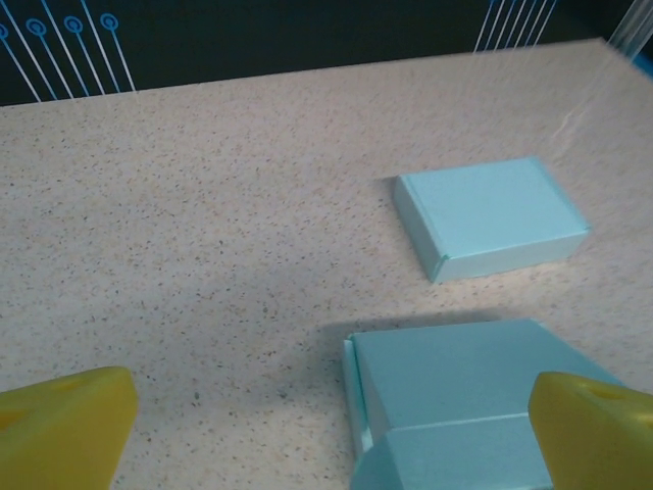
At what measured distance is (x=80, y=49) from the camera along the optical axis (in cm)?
45.4

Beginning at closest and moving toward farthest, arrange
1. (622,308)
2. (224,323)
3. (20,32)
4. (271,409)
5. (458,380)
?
1. (458,380)
2. (271,409)
3. (224,323)
4. (622,308)
5. (20,32)

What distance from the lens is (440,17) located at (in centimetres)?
55.4

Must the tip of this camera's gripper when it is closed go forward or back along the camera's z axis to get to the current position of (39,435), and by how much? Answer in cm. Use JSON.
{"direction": "back", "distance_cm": 2.8}

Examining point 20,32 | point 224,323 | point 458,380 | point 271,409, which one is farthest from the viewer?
point 20,32

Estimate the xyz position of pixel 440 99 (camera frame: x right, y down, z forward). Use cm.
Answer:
(15.4, -19.6, 53.6)

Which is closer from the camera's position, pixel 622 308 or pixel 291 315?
pixel 291 315

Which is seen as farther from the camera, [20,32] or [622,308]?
[20,32]

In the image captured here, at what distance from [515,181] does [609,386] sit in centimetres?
34.9

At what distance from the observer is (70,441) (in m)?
0.073

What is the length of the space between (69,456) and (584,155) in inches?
22.53

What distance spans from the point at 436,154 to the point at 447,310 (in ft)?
0.673

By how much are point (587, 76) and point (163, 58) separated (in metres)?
0.607

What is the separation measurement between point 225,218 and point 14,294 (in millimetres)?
189

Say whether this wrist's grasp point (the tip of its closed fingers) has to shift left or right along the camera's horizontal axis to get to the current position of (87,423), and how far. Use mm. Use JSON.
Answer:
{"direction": "left", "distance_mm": 48}

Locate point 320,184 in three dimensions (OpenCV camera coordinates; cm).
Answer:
(-0.6, -6.5, 43.1)

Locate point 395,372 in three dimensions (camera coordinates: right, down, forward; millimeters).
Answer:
(42, 78, 242)

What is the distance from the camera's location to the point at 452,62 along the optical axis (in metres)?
0.594

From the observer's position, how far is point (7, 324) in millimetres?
320

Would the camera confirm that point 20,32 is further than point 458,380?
Yes

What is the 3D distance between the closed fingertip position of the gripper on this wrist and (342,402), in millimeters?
225

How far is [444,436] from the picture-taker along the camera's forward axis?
7.49 inches

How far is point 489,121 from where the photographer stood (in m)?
0.514

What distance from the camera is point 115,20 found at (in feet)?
1.454

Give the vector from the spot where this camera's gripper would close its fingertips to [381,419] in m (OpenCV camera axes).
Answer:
(0.029, 0.062, 0.125)

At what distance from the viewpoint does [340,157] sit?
0.457 m

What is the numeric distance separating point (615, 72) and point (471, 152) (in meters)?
0.337
